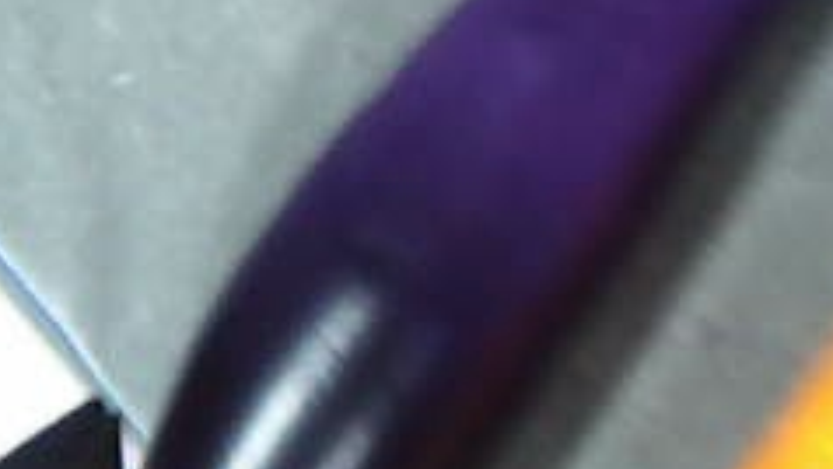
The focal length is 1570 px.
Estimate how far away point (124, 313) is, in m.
0.299
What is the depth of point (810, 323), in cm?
24.4
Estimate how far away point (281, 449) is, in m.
0.227
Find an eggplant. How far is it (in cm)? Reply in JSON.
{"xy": [379, 334], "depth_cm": 22.7}
